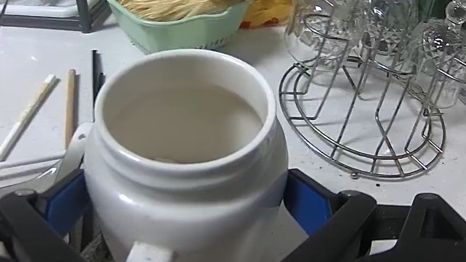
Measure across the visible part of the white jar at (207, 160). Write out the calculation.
Physical size ≈ 6.6 cm
Endpoints: (85, 160), (287, 160)
Apparent size = 287 - 85 = 202 px
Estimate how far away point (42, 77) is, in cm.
35.5
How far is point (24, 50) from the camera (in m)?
0.400
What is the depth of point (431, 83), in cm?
26.7
